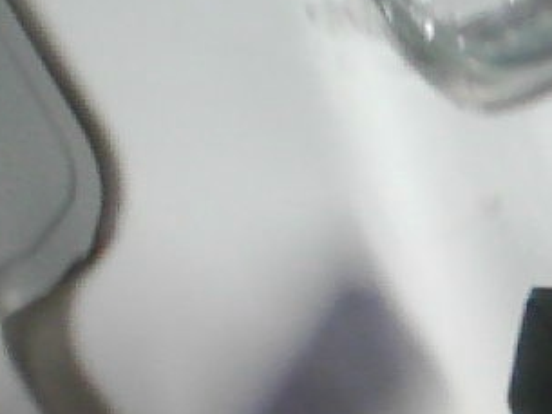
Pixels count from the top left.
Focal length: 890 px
depth reading for the point at (207, 241): 12.5cm
deeper object, the point at (471, 149) vs the point at (209, 165): the point at (471, 149)
depth at the point at (467, 62): 18.7cm
the point at (73, 400) ↔ the point at (386, 116) distance: 9.0cm
camera range gap the point at (386, 116) over the point at (89, 131): 5.2cm
the point at (73, 400) camera depth: 10.1cm
